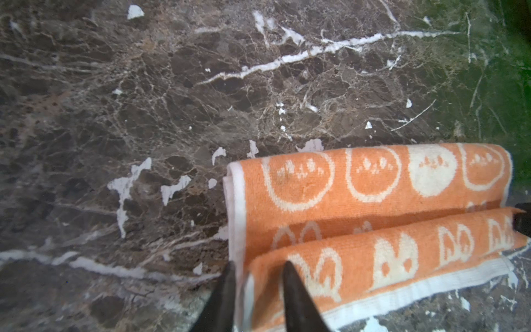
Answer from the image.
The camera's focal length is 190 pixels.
1. Is the separation between the cloth at (360, 212) and the tool tip below 0.1 metres? (yes/no)
yes
2. How far should the fingers shift up or down, in the wrist frame, to be in line with the orange bunny towel at (303, 197) in m? Use signs: + is up.
+0.019
3. Report the distance the orange bunny towel at (303, 197) lies ahead of the fingertips along the gripper's heading. Give it in m.
0.034
4. Left/right offset of the orange bunny towel at (303, 197) with respect to the end effector in m? Use signs: + is right.
+0.029
